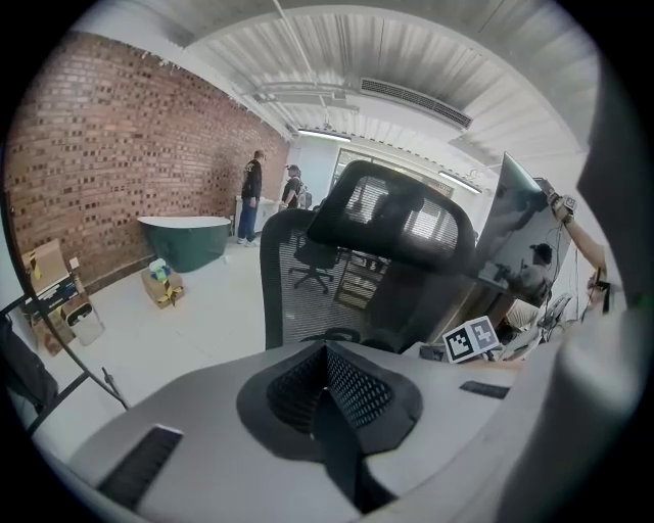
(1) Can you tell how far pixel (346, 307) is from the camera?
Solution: 33 cm
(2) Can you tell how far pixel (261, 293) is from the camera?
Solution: 159 cm
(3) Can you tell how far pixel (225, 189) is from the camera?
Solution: 223 cm
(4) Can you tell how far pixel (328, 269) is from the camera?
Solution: 31 cm
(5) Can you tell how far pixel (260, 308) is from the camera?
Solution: 138 cm
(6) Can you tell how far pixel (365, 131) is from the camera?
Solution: 274 cm
